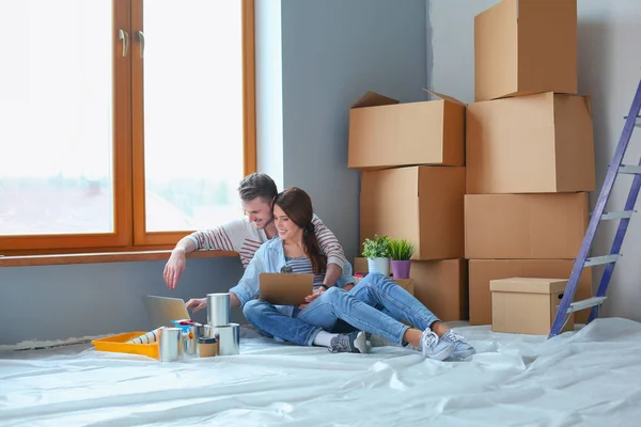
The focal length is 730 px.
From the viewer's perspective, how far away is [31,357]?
2551 mm

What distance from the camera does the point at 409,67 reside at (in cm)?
396

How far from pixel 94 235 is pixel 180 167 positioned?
0.52m

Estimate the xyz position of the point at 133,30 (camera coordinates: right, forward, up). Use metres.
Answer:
(-0.81, 3.14, 0.79)

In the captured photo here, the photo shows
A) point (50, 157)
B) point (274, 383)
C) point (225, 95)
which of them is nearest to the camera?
point (274, 383)

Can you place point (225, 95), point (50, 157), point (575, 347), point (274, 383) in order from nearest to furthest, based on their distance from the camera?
1. point (274, 383)
2. point (575, 347)
3. point (50, 157)
4. point (225, 95)

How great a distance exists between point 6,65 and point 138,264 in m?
0.93

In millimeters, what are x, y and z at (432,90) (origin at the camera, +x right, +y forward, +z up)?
(612, 3996, 677)

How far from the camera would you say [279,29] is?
342 centimetres

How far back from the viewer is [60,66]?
2965 millimetres

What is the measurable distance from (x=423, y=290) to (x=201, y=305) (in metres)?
1.14

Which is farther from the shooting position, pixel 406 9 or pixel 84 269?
pixel 406 9

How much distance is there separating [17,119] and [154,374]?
1274 mm

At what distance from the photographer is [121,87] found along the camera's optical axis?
10.1 ft

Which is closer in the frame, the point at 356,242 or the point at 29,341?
the point at 29,341

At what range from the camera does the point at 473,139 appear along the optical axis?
3.39 meters

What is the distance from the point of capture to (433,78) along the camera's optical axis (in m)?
4.00

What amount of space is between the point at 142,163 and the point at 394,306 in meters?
1.29

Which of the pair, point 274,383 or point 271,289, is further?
point 271,289

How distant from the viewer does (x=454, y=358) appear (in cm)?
237

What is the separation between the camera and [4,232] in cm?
282

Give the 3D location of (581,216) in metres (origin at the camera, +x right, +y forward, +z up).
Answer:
(1.13, 3.14, -0.01)

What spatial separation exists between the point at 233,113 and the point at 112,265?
1.00 m
